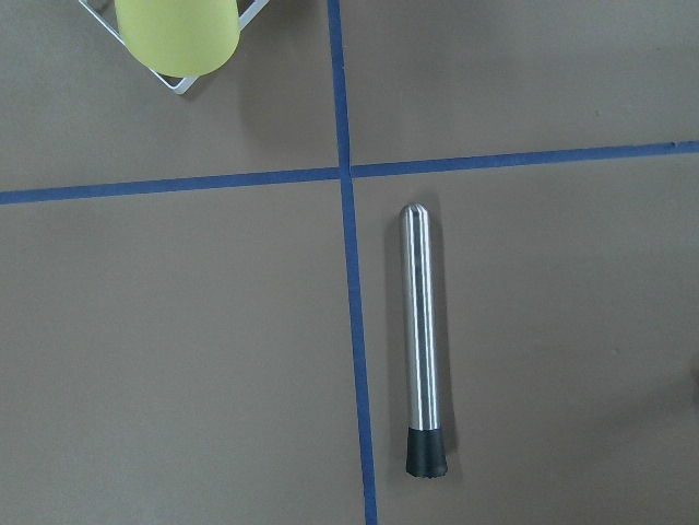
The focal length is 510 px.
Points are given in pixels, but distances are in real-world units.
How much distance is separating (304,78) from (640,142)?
27.5 cm

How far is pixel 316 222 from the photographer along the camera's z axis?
407 millimetres

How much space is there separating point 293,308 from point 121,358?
0.470ft

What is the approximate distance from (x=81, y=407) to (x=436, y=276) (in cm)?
30.4

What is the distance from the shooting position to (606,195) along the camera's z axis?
0.407 m

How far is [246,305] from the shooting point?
407mm

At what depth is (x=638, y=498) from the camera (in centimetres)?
40.7

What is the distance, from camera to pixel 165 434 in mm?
408

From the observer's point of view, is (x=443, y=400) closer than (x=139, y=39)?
No

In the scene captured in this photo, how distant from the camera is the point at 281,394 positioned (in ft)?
1.337

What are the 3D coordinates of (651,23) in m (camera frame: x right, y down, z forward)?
(0.243, -0.195, 0.406)

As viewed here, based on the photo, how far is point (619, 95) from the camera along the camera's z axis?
0.407m

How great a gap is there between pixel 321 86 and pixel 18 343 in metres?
0.320

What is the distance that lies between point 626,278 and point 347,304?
0.224 metres

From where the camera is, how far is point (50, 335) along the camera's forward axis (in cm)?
40.8

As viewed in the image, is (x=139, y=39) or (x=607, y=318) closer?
(x=139, y=39)

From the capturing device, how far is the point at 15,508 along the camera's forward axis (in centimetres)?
40.8

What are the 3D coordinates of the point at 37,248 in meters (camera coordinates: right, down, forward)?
(-0.251, -0.013, 0.407)

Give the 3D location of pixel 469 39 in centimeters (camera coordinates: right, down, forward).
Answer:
(9.5, -18.1, 40.7)

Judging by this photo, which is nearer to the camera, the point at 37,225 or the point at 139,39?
the point at 139,39

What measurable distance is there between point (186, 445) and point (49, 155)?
10.12 inches
